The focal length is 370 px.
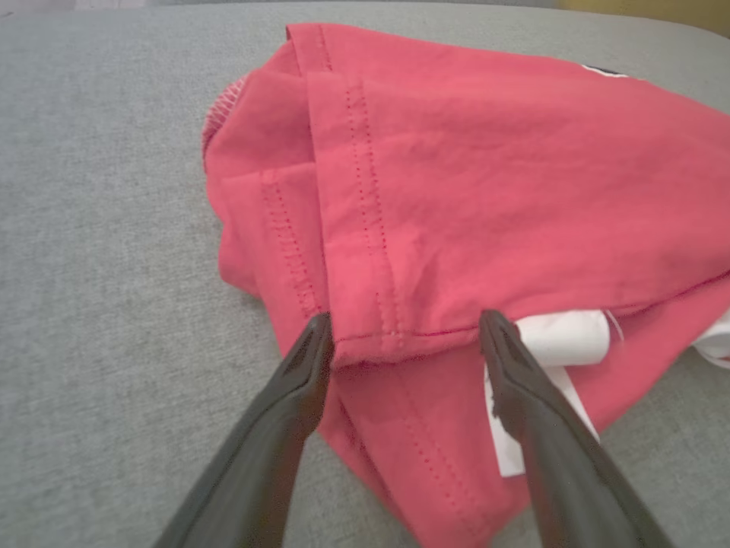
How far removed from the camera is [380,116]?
11.7 cm

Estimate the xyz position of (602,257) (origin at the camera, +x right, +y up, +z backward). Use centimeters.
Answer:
(7.0, 0.5, -10.3)

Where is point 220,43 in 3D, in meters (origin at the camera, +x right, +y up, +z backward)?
(-0.082, 0.132, -0.224)

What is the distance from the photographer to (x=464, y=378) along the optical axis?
0.331ft

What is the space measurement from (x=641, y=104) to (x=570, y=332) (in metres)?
0.112

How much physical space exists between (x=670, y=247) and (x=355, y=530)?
0.409 feet

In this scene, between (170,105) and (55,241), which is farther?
(170,105)

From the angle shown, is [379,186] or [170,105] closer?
[379,186]

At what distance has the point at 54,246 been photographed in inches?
5.38

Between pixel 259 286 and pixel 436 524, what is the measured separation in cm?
7.9

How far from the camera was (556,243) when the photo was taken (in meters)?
0.107

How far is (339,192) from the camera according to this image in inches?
4.34

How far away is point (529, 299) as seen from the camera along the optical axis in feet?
0.328

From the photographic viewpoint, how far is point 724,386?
130 millimetres

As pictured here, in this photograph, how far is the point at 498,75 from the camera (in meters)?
0.177

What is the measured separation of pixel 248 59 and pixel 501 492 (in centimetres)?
23.4

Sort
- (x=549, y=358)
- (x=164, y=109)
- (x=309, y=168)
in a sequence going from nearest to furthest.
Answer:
(x=549, y=358) → (x=309, y=168) → (x=164, y=109)

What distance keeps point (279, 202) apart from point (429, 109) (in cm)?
5.5

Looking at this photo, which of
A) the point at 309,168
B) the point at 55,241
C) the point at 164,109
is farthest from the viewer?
the point at 164,109

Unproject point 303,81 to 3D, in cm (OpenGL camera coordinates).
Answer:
(-1.9, 6.2, -12.3)

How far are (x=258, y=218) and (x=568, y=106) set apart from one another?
4.32 inches

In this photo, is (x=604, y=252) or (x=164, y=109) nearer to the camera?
(x=604, y=252)

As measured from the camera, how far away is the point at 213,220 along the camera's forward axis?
0.147 m
